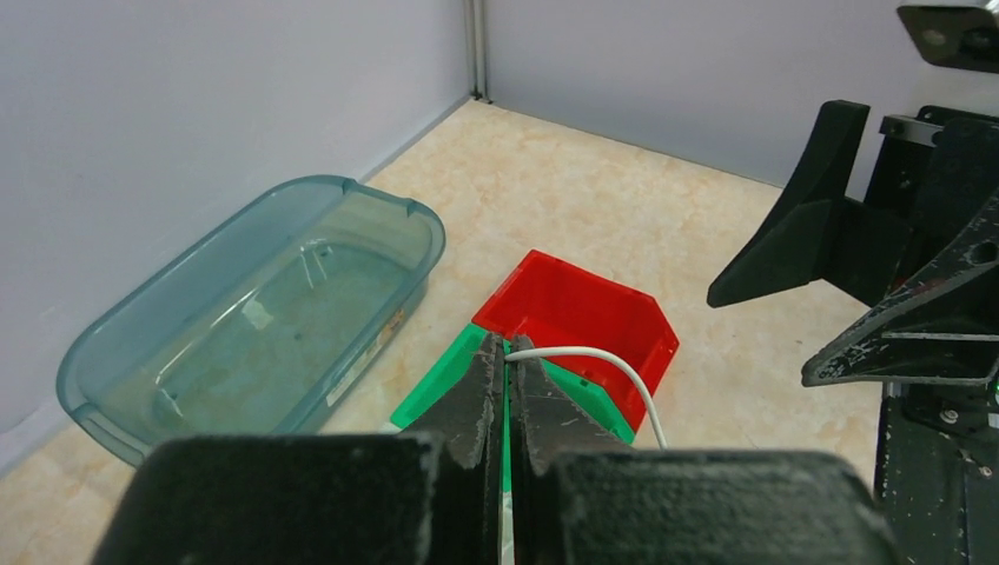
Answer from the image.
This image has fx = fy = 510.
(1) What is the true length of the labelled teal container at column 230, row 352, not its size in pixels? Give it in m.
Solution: 0.371 meters
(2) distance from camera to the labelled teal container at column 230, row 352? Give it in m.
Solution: 0.560 meters
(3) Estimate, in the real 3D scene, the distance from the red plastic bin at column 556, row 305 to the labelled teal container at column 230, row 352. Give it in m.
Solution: 0.366 meters
